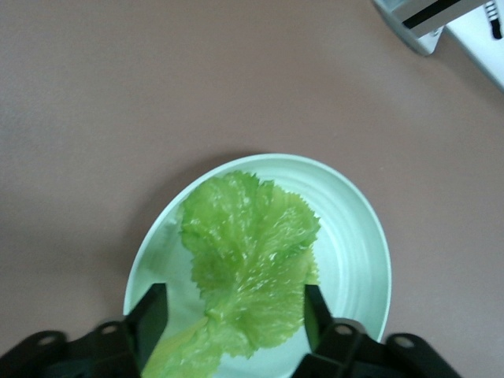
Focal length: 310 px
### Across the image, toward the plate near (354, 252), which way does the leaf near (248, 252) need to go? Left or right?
right

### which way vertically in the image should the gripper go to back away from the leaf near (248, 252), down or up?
down

